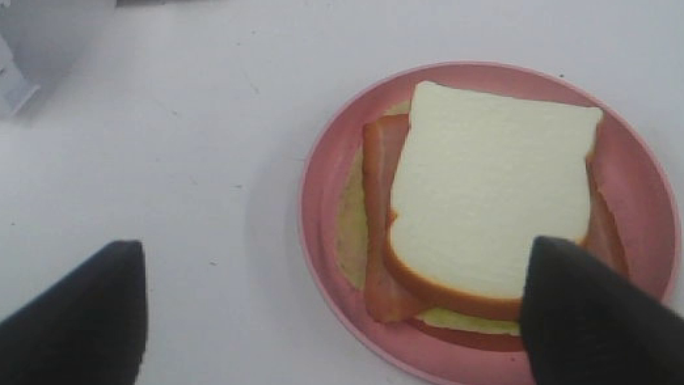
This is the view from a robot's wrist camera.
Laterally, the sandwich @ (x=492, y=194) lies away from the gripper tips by 3.4 in to the right.
